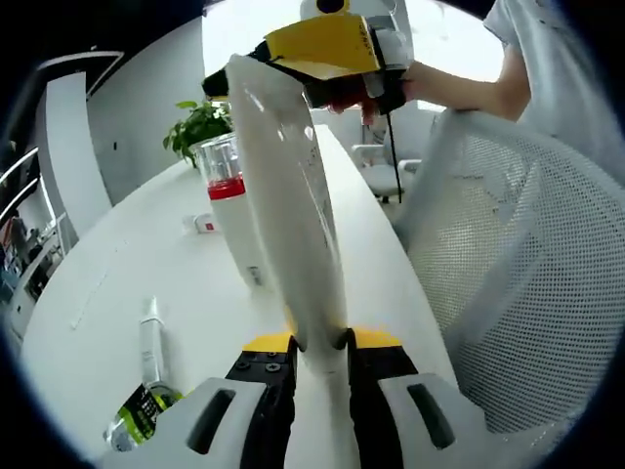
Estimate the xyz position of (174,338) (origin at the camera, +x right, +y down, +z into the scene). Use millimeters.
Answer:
(-161, 117, 171)

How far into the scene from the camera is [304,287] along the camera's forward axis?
7.5 cm

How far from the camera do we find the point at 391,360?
2.77 inches

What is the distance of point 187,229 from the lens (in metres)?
0.349

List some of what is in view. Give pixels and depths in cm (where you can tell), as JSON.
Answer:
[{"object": "white bottle", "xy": [234, 225], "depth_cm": 17.0}, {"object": "potted plant", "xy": [201, 127], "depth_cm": 69.4}, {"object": "green label", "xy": [145, 391]}, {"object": "grey mesh chair", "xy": [526, 274]}, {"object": "white table", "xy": [118, 264]}, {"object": "long white tube", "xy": [288, 215], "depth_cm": 6.4}]

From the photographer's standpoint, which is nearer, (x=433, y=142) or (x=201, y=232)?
(x=433, y=142)

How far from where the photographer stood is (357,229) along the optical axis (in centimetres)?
30.7

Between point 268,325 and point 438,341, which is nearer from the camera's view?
point 438,341

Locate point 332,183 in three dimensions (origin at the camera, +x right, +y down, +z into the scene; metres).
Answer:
(0.036, -0.118, 0.462)

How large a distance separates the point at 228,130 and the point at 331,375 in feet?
3.044

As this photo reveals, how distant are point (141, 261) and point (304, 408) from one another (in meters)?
0.380

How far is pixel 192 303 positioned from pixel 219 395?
0.675 feet

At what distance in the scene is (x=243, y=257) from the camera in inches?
7.60

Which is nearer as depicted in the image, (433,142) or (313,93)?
(313,93)

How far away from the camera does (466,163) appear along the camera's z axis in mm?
190

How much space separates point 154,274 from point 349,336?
326 millimetres

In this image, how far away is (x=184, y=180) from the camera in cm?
70.8

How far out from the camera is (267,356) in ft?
0.263
